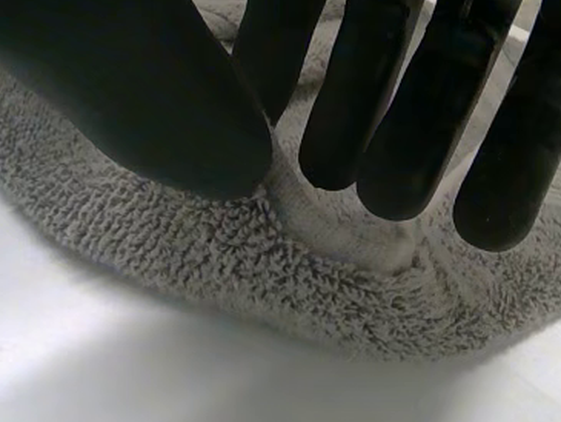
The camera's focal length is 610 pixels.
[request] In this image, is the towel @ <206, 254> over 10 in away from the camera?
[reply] no
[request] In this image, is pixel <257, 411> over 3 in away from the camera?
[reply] yes
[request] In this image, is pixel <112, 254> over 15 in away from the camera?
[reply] no
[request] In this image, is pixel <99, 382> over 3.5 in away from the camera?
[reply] yes
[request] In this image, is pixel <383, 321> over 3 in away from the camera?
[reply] yes
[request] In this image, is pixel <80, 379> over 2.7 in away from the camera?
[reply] yes
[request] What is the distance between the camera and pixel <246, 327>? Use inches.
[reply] 6.6 in
